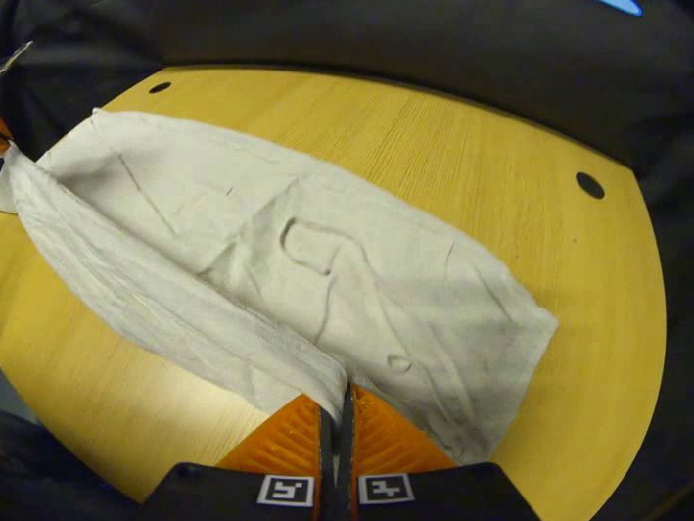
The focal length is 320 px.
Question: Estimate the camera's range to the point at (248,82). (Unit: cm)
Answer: around 50.1 centimetres

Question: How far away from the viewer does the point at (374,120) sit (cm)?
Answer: around 43.4 centimetres

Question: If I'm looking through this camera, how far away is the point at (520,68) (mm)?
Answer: around 347 millimetres

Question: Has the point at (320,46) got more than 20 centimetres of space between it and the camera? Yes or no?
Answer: yes

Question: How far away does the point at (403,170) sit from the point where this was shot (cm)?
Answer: around 37.7 centimetres

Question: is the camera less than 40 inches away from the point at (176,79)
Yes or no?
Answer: yes

